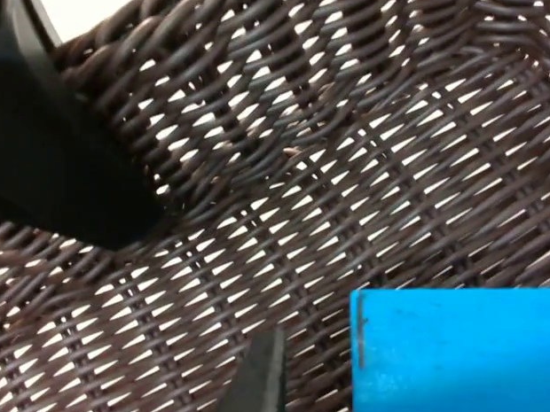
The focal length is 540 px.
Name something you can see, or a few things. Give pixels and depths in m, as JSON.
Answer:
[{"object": "large blue block", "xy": [455, 354], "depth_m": 0.109}]

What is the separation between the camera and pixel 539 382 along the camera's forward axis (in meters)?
0.106

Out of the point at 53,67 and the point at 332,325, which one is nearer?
the point at 53,67

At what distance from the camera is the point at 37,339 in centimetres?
19.0

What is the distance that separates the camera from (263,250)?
0.606 feet

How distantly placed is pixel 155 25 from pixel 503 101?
113 mm

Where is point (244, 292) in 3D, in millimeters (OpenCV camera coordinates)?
(-10, 29, 182)

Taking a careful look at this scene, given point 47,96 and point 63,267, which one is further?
point 63,267

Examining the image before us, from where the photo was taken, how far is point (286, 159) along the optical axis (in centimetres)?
18.7

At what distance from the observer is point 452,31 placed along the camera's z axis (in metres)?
0.178

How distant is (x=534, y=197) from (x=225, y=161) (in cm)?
9.8

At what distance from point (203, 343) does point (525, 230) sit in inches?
4.27

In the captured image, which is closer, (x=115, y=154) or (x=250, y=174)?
(x=115, y=154)

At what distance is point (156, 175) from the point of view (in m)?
0.173

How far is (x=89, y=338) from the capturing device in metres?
0.188

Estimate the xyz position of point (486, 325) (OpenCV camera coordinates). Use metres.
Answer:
(0.042, 0.024, 0.109)

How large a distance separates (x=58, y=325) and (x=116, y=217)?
0.197 feet

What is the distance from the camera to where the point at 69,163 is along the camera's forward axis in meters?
0.135
